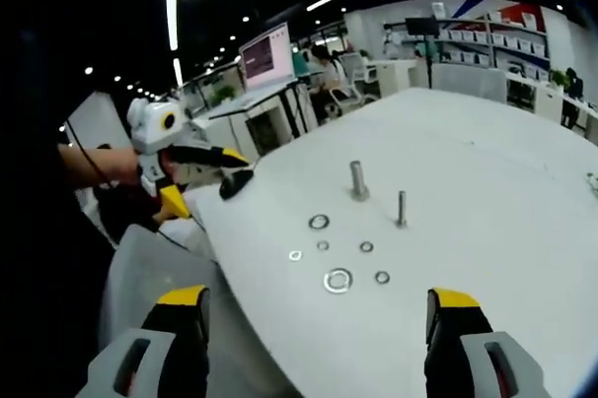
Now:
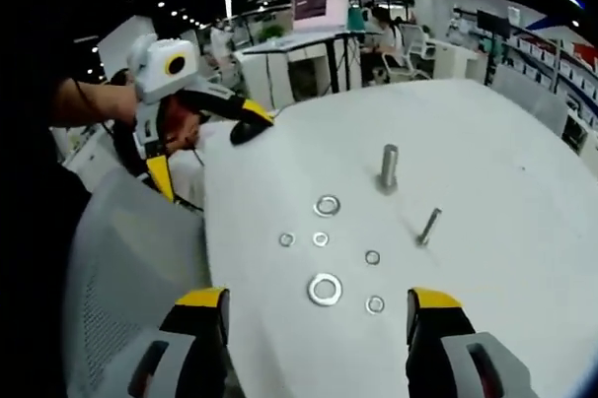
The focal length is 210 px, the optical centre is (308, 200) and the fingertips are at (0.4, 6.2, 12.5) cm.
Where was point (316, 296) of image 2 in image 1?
[331, 288]
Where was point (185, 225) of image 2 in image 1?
[203, 269]
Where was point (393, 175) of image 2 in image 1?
[363, 184]
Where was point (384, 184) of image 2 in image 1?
[358, 193]
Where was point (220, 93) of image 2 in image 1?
[202, 145]
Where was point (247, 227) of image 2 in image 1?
[259, 257]
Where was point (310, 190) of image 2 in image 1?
[301, 215]
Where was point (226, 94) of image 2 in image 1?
[207, 146]
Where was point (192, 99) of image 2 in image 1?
[180, 154]
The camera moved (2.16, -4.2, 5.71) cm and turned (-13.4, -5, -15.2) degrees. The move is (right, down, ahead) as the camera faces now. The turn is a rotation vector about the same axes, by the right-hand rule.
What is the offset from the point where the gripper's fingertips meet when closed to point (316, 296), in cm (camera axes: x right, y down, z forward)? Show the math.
Match in image 1: (331, 288)
Lens distortion: small
Without the rotation = (331, 288) rotated by (13.4, 5, 15.2) degrees = (331, 241)
Parallax in y = 241 - 296 = -55 px
Pixels from centre = 241 - 200 = 41 px
Depth = (focal length · move down - pixels from centre · move ahead) / parallax = (210 · (-4.2) - 41 · 5.71) / (-55) = (-882 - 234.11) / (-55) = -1116.11 / (-55) = 20.3 cm
Right of the camera ≈ 0.8 cm
Down from the camera ≈ 10.1 cm
From the fingertips = (right, down, depth) - fingertips = (0.8, 10.1, 20.3) - (0.4, 6.2, 12.5) = (0.4, 3.9, 7.8) cm
Would the fingertips close on that exact spot? no
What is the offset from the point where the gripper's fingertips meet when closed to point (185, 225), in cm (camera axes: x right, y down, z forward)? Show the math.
Match in image 1: (203, 269)
Lens distortion: large, but it has little effect on this depth
Without the rotation = (203, 269) rotated by (13.4, 5, 15.2) degrees = (221, 191)
Parallax in x = 221 - 185 = 36 px
Pixels from centre = 221 - 308 = -87 px
Depth = (focal length · move right - pixels from centre · move ahead) / parallax = (210 · 2.16 - (-87) · 5.71) / 36 = (453.6 - (-496.77)) / 36 = 950.37 / 36 = 26.4 cm
Right of the camera ≈ -17.8 cm
Down from the camera ≈ 3.5 cm
From the fingertips = (right, down, depth) - fingertips = (-17.8, 3.5, 26.4) - (0.4, 6.2, 12.5) = (-18.2, -2.7, 13.9) cm
Would the fingertips close on that exact spot? no
